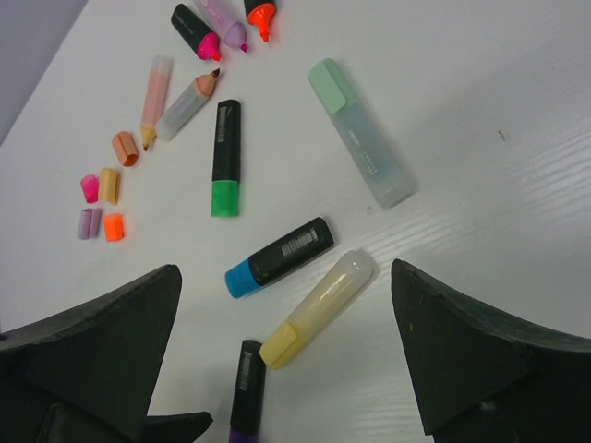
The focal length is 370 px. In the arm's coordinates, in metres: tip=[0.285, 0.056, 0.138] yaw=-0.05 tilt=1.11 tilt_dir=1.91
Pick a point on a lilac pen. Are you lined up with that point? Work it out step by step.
Lilac pen: at (224, 28)
Going straight down, the gripper lands at: (396, 266)
Offset right in the image ≈ -0.141 m
Offset up in the image ≈ 0.215 m
Image right, in the arm's axes = (cos(yaw), sin(yaw)) = (cos(-0.05), sin(-0.05)) = (0.999, -0.050)
Image up, in the arm's axes = (-sin(yaw), cos(yaw)) = (0.050, 0.999)
Move = offset right × image right + offset up × image up = -0.141 × (0.999, -0.050) + 0.215 × (0.050, 0.999) = (-0.130, 0.222) m
New position = tip + move = (0.285, 0.056) + (-0.130, 0.222) = (0.155, 0.278) m
Length of the move = √((-0.130)² + 0.222²) = 0.257 m
Lined up (within 0.02 m)? 0.257 ≥ 0.02, so no
